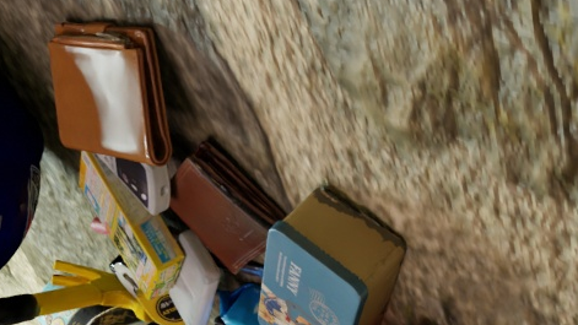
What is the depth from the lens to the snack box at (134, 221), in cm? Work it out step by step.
Edges: (87, 152), (163, 297)
Physical size across the line of sight ≈ 15.2 cm
Size in the image = √((163 − 87)² + (297 − 152)²) = 164 px
Focal length ≈ 1130 px
Depth = focal length × physical size ÷ size in the image = 1130 × 15.2 ÷ 164 = 104.7 cm
